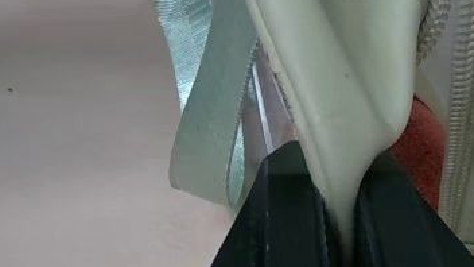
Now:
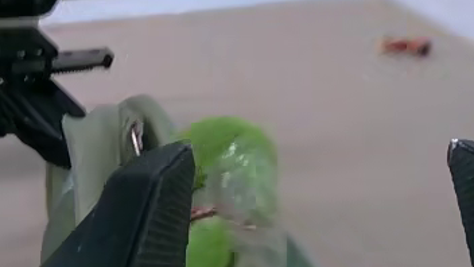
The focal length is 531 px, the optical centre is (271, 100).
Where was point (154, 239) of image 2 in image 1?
on the gripper
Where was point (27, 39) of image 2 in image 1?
out of view
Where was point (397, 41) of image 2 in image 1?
out of view
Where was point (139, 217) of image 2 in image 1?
on the gripper
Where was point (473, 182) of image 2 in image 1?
on the gripper
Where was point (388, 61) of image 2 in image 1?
out of view
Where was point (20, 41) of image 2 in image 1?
out of view
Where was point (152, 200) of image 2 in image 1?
on the gripper
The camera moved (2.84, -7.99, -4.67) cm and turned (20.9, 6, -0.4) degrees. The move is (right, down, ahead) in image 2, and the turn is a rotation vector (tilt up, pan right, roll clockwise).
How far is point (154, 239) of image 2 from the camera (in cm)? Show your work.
Same point in image 1: it moves with the camera, so can't triangulate
Depth by eye ≈ 7.2 cm
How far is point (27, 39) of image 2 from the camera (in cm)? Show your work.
Same point in image 1: out of view, so can't triangulate
Depth by eye ≈ 30.7 cm
